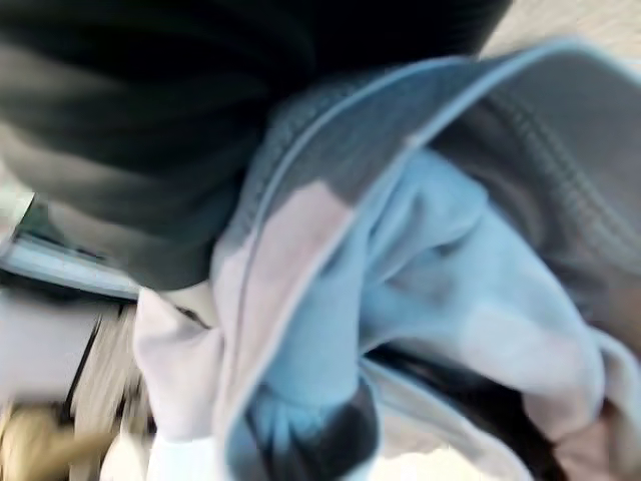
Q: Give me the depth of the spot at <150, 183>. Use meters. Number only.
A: 0.068
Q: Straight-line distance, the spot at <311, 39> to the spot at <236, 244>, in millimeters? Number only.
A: 53
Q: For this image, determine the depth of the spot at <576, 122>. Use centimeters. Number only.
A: 7.2
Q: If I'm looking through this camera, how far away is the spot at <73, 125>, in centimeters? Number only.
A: 6.1
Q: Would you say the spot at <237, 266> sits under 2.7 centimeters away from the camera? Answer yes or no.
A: No
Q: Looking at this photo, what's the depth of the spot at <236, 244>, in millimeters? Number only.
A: 70
